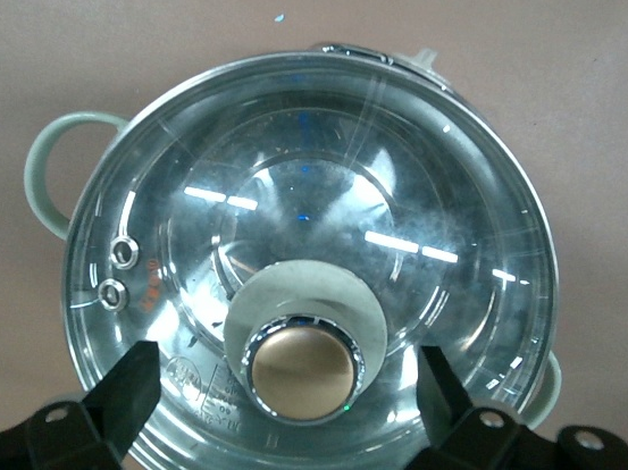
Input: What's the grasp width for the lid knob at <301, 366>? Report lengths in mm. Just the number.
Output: 36
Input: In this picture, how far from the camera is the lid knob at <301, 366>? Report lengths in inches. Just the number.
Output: 6.0
